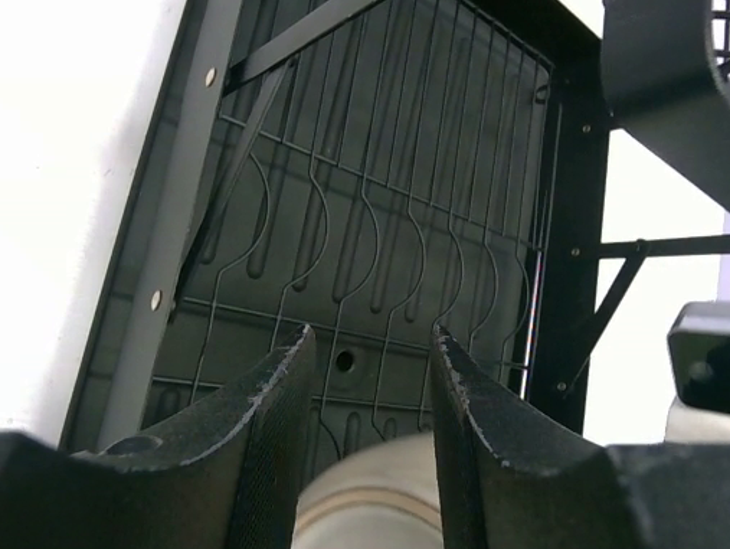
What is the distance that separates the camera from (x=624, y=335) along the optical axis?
23.05 inches

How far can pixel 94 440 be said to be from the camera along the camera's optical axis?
0.832 ft

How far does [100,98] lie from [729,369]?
0.318 meters

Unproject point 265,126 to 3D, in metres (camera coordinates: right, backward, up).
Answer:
(-0.056, -0.323, 0.084)

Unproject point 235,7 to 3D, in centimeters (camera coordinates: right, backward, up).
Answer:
(-5.3, -23.4, 11.0)

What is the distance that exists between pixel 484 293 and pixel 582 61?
7.74 inches

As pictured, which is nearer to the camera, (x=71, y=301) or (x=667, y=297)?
(x=71, y=301)

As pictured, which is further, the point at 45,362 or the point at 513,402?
the point at 45,362

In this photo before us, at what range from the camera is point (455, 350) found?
0.129 meters

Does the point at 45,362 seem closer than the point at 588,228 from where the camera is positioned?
Yes

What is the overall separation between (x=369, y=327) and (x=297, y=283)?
59 millimetres

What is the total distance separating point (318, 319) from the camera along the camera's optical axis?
0.340 metres

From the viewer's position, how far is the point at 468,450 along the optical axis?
0.081 m

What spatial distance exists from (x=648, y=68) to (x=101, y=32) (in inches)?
11.52

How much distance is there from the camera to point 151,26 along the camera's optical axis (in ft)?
1.022

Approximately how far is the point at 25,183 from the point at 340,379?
7.72 inches

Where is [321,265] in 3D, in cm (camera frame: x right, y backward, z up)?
(-2.6, -34.2, 0.5)

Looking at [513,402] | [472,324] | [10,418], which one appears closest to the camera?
[513,402]

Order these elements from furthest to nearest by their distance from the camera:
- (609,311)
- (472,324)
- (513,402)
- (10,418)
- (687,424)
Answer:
(472,324)
(609,311)
(10,418)
(687,424)
(513,402)

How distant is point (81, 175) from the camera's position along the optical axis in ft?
0.946

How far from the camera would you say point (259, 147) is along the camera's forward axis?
0.321m

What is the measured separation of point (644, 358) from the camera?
0.609 m
